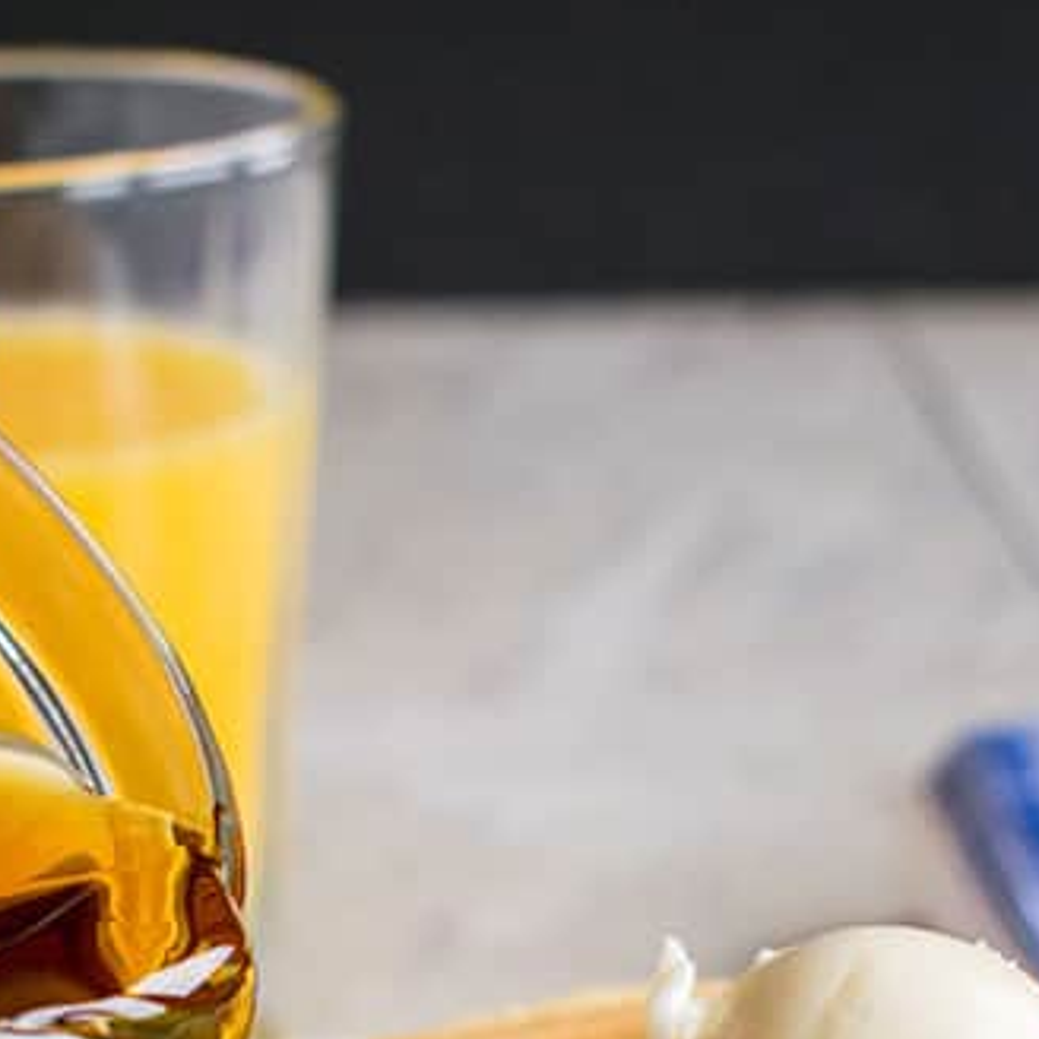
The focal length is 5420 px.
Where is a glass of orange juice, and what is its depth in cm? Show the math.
Pixel: (140, 334)
Edge pixels: (55, 49), (264, 894)
Size in the image = √((264 − 55)² + (894 − 49)²) = 870 px
Actual size ≈ 9.2 cm
Depth = focal length × actual size / size in the image = 5420 × 9.2 / 870 = 57.3 cm
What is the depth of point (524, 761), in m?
0.683
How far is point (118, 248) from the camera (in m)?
0.562
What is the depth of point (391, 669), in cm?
72.3
